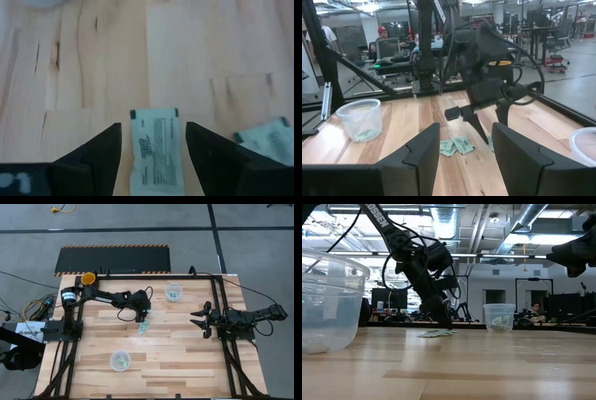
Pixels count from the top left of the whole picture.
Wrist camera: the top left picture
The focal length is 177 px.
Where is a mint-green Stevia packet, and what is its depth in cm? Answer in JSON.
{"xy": [154, 146], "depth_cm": 11.8}
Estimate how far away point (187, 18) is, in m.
0.14
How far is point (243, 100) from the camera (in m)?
0.11
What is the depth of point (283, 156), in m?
0.10
